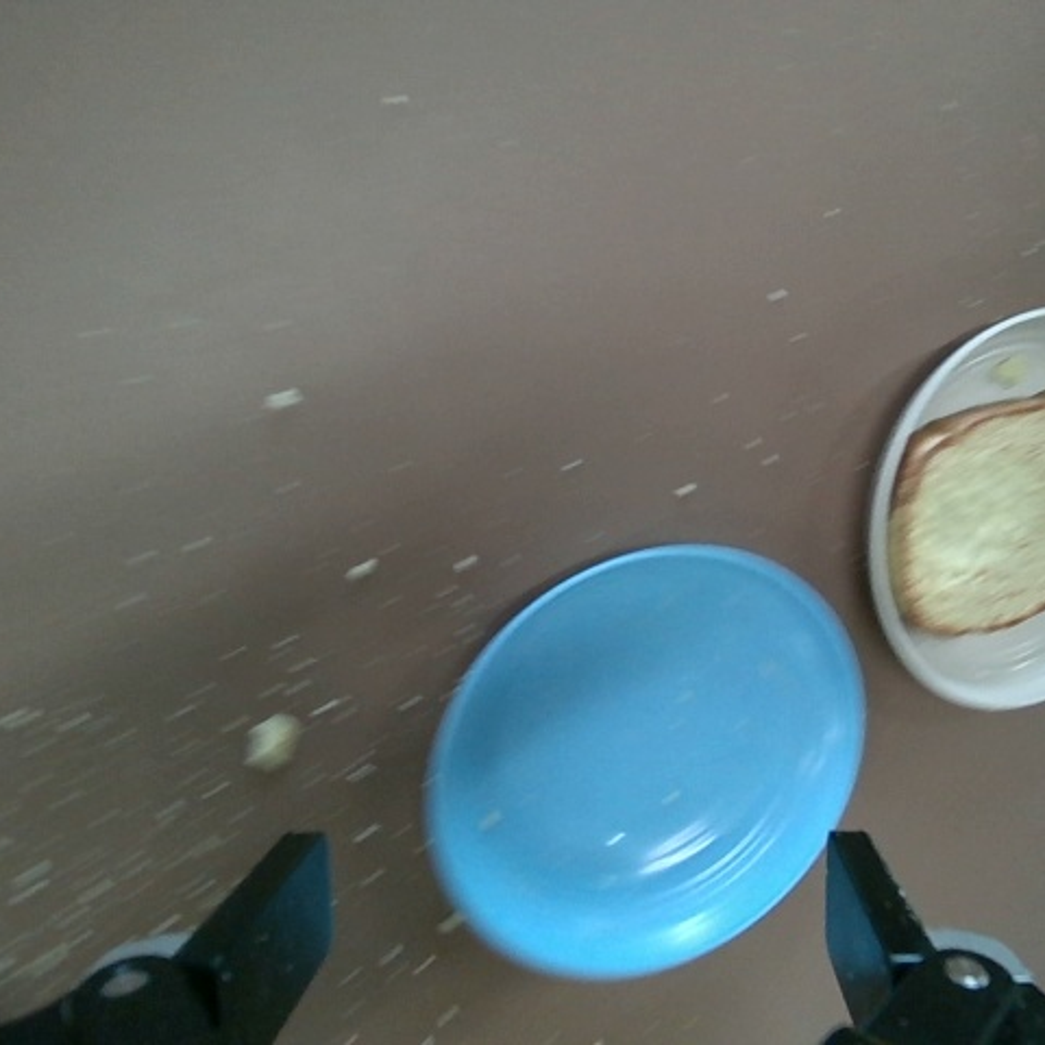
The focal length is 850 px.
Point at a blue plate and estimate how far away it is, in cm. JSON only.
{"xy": [649, 745], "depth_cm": 38.1}
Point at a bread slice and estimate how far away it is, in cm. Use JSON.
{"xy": [1006, 499], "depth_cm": 40.3}
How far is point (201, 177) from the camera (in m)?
0.28
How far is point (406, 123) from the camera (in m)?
0.30
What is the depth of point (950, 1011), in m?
0.10
